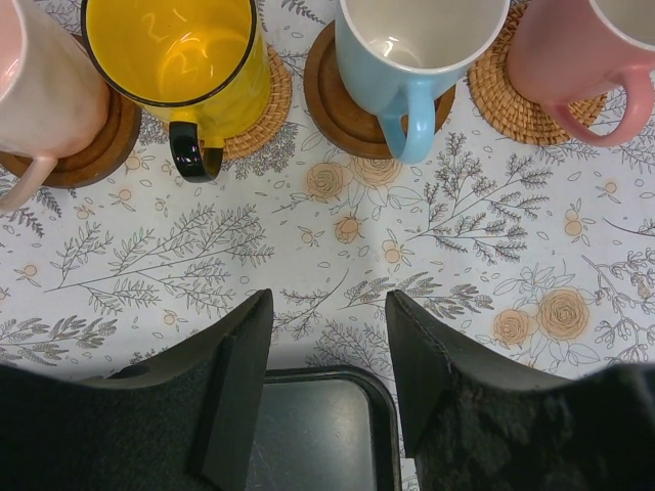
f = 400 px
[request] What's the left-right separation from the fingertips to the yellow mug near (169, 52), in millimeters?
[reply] 111 mm to the left, approximately.
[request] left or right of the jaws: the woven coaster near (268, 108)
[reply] For the woven coaster near (268, 108), it's left.
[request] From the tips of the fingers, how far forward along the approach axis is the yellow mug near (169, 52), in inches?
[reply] Approx. 7.7 in.
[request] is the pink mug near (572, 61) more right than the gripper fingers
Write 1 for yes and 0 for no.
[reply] 1
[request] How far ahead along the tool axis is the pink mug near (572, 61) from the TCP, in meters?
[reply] Looks like 0.142 m.
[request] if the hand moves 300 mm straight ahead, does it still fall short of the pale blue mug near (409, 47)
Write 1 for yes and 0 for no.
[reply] 0
